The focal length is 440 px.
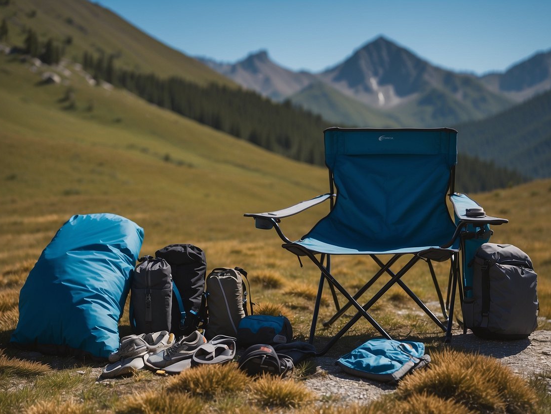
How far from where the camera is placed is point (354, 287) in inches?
234

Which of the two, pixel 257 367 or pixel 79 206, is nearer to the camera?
pixel 257 367

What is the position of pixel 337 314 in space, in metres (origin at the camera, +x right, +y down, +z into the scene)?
(0.56, 0.97, 3.99)

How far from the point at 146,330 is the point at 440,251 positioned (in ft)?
7.90

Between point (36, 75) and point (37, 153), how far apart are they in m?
41.8

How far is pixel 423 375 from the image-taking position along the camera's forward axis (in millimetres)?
2611

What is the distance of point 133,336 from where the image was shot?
10.9 feet

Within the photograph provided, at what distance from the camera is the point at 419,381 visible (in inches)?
102

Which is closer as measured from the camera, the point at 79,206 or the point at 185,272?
the point at 185,272

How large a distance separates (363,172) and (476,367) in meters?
2.57

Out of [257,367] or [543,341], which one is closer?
[257,367]

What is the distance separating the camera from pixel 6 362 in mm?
3062

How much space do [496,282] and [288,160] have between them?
6638 cm

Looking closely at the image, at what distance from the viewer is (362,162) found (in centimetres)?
484

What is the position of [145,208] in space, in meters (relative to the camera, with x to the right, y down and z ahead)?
(-6.40, 0.09, 21.90)

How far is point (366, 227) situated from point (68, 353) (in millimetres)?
2923

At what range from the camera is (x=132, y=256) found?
3.92m

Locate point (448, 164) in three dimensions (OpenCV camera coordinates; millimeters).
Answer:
(1770, -428, 4496)

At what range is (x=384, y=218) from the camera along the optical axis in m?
4.57

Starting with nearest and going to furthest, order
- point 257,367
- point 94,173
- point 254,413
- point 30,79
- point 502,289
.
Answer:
1. point 254,413
2. point 257,367
3. point 502,289
4. point 94,173
5. point 30,79

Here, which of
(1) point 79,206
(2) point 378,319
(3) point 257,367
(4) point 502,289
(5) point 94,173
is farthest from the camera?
(5) point 94,173

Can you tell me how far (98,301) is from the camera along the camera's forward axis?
11.2 feet

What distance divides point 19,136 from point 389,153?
1449 inches
